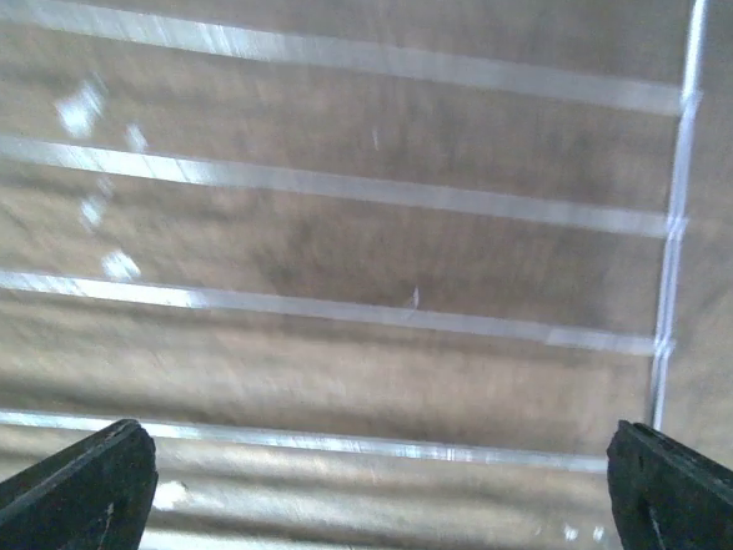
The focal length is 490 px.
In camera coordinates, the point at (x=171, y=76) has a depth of 13.9 cm.
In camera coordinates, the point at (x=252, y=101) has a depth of 14.0 cm.
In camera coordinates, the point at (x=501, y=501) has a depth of 14.3 cm.
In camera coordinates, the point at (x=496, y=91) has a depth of 14.2 cm.
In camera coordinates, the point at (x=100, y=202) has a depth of 13.9 cm.
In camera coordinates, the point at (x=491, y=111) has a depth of 14.2 cm.
